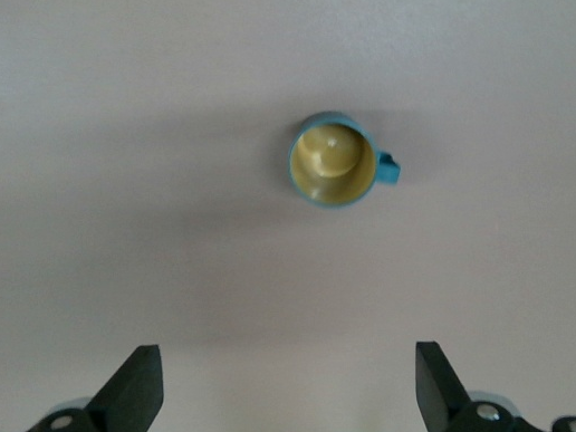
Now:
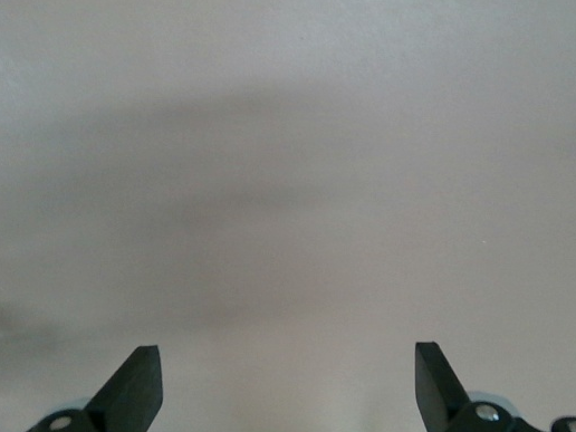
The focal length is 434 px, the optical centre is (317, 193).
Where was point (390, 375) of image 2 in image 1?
[390, 371]
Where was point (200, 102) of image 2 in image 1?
[191, 65]
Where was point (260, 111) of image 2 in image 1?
[254, 76]
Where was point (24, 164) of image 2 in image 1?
[9, 129]
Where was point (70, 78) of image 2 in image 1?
[57, 38]
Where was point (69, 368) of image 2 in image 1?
[54, 347]
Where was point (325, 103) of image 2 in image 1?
[324, 69]
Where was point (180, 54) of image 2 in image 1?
[170, 13]
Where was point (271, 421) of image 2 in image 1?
[263, 414]
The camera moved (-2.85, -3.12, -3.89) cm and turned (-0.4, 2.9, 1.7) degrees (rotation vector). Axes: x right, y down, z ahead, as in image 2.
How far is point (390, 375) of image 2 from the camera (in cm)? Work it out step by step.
Same point in image 1: (390, 371)
Lens distortion: small
Without the rotation = (390, 371) rotated by (0.4, -2.9, -1.7) degrees = (373, 364)
Parallax in x = 373 - 390 = -17 px
Pixels from centre = 373 - 317 = 56 px
Depth = (focal length × move right - pixels from centre × move ahead) / parallax = (434 × (-2.85) - 56 × (-3.89)) / (-17) = (-1236.9 - (-217.84)) / (-17) = -1019.06 / (-17) = 59.9 cm
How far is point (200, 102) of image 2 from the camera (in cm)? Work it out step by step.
Same point in image 1: (191, 65)
Lens distortion: small
Without the rotation = (191, 65) rotated by (0.4, -2.9, -1.7) degrees = (163, 64)
Parallax in y = 64 - 102 = -38 px
Pixels from centre = 64 - 193 = -129 px
Depth = (focal length × move down - pixels from centre × move ahead) / parallax = (434 × (-3.12) - (-129) × (-3.89)) / (-38) = (-1354.08 - 501.81) / (-38) = -1855.89 / (-38) = 48.8 cm
